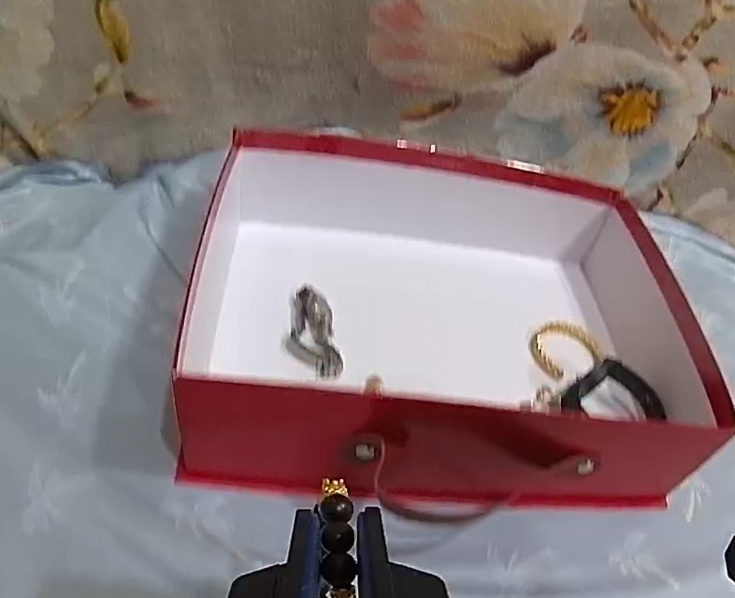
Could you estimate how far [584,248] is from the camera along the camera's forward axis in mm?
504

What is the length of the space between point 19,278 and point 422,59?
1.232ft

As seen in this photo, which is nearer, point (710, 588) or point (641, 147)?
point (710, 588)

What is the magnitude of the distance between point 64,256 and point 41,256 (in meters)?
0.022

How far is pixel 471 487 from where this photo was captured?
0.315m

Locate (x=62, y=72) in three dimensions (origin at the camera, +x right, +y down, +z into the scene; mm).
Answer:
(-269, -215, 442)

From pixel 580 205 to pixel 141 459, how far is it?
1.297 ft

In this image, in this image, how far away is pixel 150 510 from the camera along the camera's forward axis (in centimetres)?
27.7

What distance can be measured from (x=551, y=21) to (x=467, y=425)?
36.2cm

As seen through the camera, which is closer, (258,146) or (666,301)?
(666,301)

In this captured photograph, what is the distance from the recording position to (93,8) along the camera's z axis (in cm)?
40.1

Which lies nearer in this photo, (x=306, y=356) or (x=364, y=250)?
(x=306, y=356)

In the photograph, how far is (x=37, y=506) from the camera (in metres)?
0.260

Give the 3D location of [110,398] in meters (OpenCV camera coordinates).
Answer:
(-0.161, 0.059, 0.332)

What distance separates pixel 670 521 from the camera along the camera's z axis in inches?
13.27

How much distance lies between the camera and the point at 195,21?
0.428 meters

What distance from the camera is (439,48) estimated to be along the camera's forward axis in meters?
0.462

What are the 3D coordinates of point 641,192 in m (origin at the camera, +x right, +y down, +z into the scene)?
(0.310, -0.128, 0.597)

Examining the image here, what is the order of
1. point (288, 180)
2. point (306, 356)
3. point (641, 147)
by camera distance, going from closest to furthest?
1. point (306, 356)
2. point (288, 180)
3. point (641, 147)

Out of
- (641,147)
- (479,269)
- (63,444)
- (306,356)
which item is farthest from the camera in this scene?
(641,147)

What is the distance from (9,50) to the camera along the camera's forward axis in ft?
1.366

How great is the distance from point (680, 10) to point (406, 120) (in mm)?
283

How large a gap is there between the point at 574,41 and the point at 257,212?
31.9 centimetres
